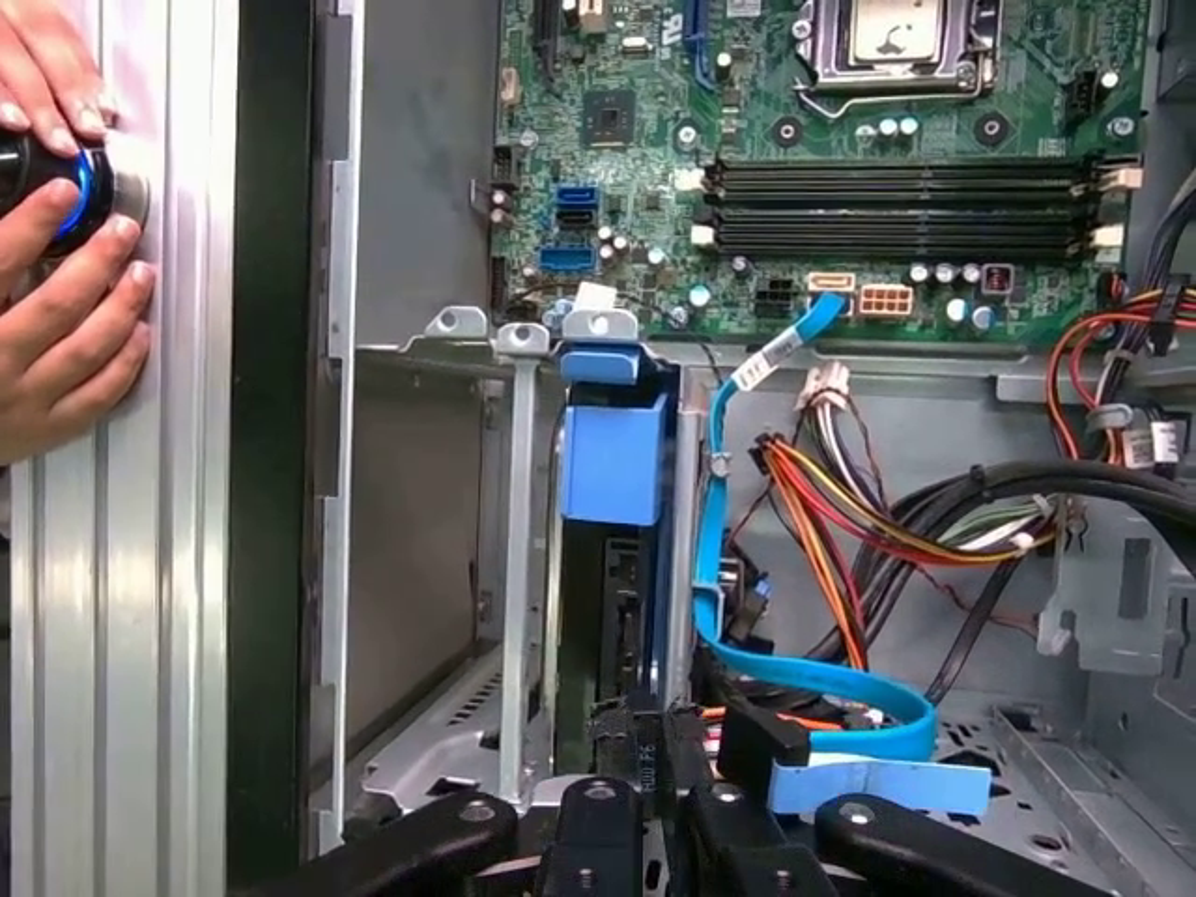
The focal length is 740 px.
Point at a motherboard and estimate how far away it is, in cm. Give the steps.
Pixel: (724, 163)
Edges: (492, 175), (1140, 175)
Size in pixels = 1140 - 492 = 648 px
Physical size ≈ 24.0 cm
Distance = focal length · physical size / size in pixels = 740 · 24.0 / 648 = 27.4 cm
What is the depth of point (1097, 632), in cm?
24.1
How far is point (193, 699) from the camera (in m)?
0.380
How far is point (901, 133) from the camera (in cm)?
28.3
